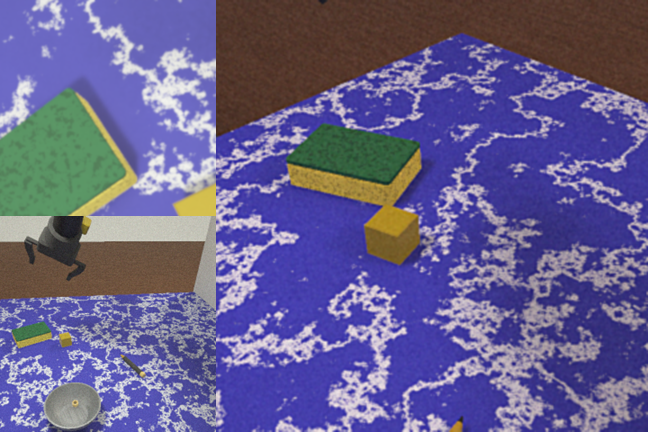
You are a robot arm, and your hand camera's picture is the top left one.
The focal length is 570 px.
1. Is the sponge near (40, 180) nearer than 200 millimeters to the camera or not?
nope
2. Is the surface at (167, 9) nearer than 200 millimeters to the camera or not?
nope
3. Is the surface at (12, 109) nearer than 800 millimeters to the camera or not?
yep
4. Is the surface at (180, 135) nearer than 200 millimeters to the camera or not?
nope
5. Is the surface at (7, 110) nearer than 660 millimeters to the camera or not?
yep
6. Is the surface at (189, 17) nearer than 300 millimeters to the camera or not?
nope
